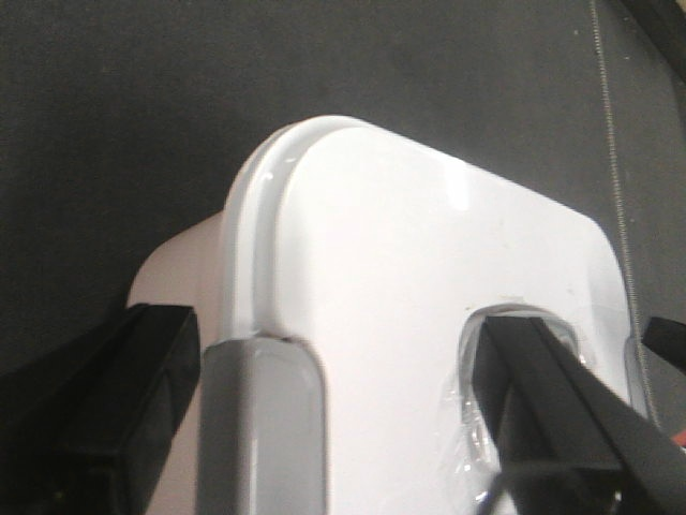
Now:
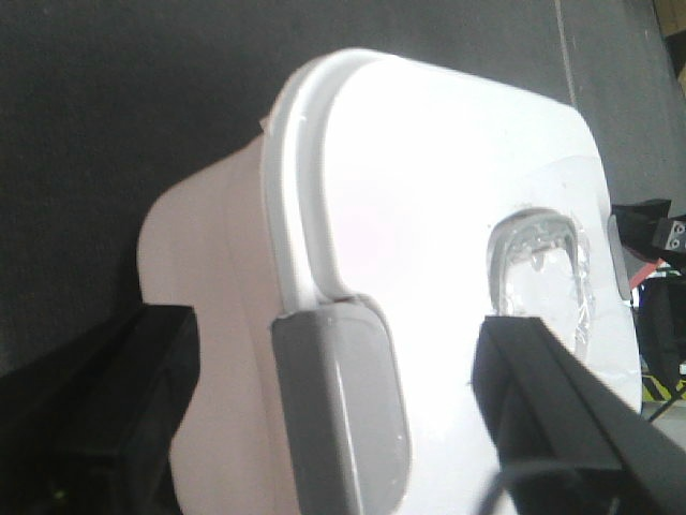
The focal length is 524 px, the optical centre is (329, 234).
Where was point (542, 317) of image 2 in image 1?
hidden
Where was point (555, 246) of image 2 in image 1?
hidden
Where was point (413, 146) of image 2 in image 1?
[387, 212]
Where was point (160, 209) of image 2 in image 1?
[158, 251]
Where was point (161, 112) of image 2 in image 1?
[187, 170]
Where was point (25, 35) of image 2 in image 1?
[78, 88]
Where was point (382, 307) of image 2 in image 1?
[322, 355]
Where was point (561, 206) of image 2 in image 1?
[563, 311]
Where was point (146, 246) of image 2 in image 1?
[138, 284]
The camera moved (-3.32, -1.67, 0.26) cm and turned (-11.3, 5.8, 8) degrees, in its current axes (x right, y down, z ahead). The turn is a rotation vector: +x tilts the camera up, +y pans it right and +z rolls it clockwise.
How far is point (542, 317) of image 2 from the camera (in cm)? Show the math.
Same point in image 1: hidden, so can't triangulate
Depth ≈ 26.5 cm
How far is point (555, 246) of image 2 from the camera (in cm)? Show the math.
Same point in image 1: hidden, so can't triangulate
Depth ≈ 29.0 cm
